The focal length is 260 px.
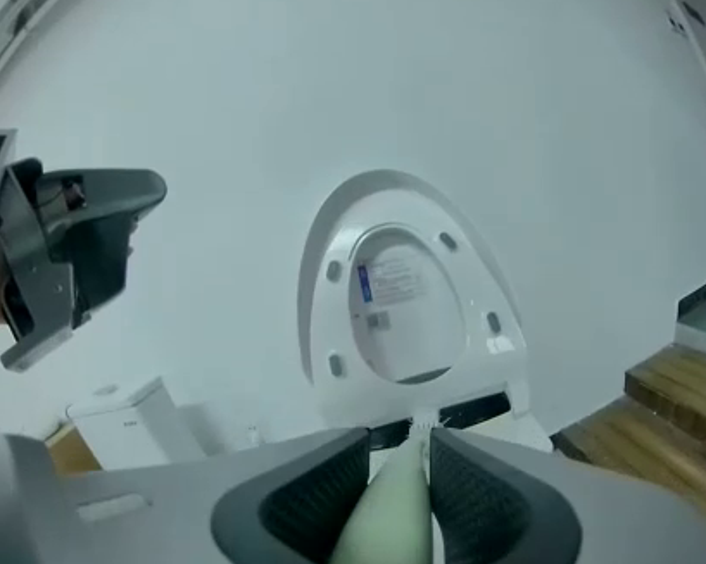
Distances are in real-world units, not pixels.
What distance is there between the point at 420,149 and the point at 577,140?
0.49 m

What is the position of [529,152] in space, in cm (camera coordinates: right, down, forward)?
(44.8, -35.4, 55.2)

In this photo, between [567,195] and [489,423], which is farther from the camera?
[567,195]

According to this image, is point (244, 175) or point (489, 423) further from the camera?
point (244, 175)

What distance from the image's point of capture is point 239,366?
2.163 feet

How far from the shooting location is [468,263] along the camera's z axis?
0.46m

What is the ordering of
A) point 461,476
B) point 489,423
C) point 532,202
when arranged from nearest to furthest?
point 461,476 → point 489,423 → point 532,202

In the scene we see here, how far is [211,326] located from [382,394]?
1.587ft

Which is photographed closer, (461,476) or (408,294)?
(461,476)

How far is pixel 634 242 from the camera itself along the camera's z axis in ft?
1.80

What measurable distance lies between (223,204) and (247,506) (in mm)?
679

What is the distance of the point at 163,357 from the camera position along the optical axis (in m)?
0.67

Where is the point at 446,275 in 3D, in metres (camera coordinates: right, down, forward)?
(0.191, -0.016, 0.512)

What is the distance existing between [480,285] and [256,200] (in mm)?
531

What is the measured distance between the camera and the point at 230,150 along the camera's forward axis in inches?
23.58

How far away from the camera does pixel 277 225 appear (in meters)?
0.61

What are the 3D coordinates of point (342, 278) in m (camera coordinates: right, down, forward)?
(-0.020, -0.007, 0.493)

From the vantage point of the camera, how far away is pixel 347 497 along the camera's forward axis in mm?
84

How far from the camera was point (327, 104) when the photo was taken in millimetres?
575

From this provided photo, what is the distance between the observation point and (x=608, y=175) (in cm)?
53.5

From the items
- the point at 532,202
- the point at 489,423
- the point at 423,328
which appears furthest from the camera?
the point at 532,202

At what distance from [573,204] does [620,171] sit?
0.853ft

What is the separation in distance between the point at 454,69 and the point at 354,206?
464mm
